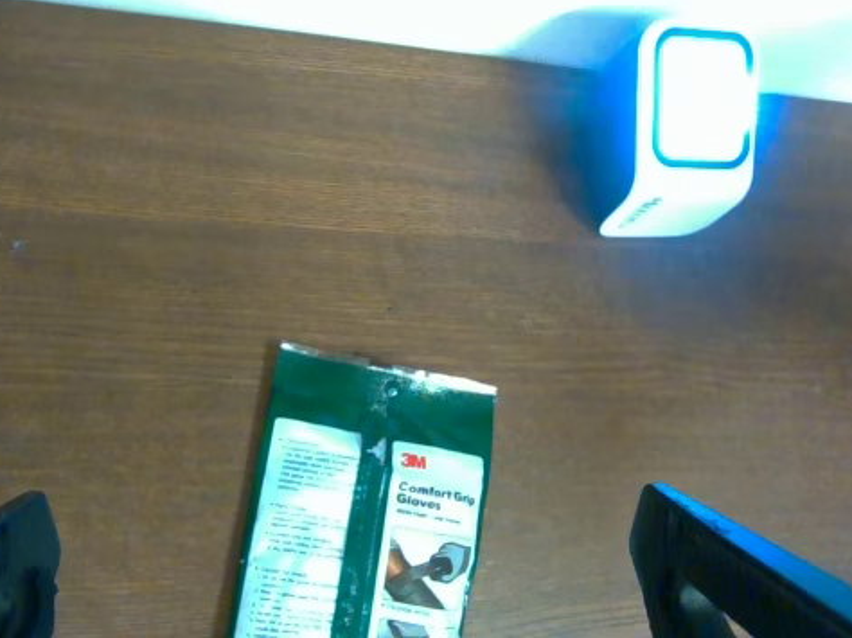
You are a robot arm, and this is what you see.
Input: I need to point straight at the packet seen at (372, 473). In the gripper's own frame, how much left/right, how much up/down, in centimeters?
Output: right by 1.4; down by 16.0
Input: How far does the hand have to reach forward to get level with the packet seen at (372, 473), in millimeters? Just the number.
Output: 195
